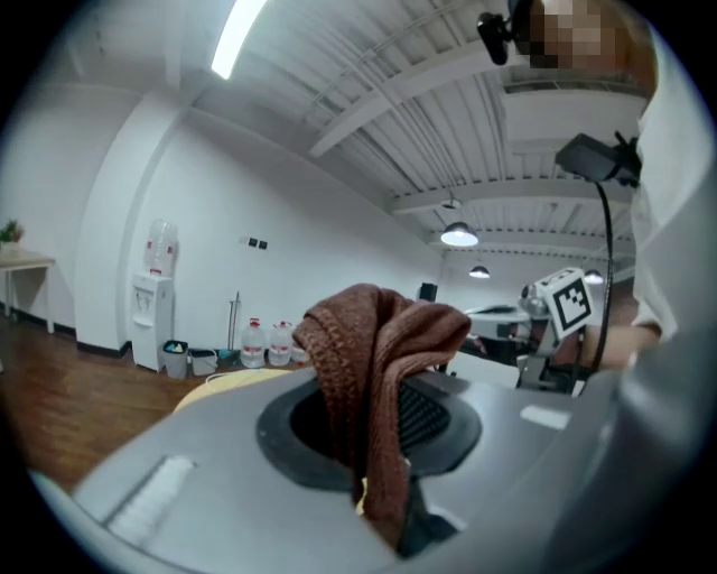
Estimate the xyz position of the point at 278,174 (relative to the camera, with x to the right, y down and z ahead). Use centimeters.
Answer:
(-94.4, -122.5, 157.6)

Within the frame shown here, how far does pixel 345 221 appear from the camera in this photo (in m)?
2.29

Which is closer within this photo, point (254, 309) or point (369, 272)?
point (254, 309)

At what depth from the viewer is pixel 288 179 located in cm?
166.9

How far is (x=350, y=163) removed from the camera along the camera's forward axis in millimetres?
2146

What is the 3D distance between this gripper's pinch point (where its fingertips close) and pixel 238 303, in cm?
193.7

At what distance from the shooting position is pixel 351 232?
7.808ft

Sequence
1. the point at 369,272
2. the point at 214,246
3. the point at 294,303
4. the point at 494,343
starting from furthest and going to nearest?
the point at 369,272
the point at 294,303
the point at 214,246
the point at 494,343

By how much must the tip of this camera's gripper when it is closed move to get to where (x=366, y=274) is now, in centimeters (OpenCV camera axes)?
(5.1, -21.6, 257.5)

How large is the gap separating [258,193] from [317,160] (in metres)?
0.88

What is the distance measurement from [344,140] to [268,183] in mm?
1065

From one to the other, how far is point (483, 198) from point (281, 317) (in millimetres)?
2973

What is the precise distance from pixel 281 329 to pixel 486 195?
3.07 m

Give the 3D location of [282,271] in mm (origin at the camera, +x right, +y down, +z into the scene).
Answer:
(-920, -142, 1829)

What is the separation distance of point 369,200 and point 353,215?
41.8cm

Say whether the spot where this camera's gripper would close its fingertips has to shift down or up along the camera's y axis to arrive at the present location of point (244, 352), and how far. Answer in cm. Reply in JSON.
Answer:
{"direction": "down", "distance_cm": 67.8}

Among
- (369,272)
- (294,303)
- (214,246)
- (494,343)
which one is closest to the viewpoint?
(494,343)

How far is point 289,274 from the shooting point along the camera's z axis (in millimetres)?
1888

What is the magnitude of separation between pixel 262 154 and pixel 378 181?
174.3 cm

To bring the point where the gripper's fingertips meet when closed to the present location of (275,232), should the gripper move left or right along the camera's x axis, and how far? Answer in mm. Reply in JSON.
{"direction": "left", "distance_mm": 977}

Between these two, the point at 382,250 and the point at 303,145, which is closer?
the point at 303,145

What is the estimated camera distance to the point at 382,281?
116.00 inches

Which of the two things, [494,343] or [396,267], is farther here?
[396,267]

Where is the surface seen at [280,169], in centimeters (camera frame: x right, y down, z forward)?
(-92.7, -128.6, 157.9)

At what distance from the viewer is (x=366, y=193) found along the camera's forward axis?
8.021 feet

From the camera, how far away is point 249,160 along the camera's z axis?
132.3 centimetres

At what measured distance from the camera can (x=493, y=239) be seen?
296.9 cm
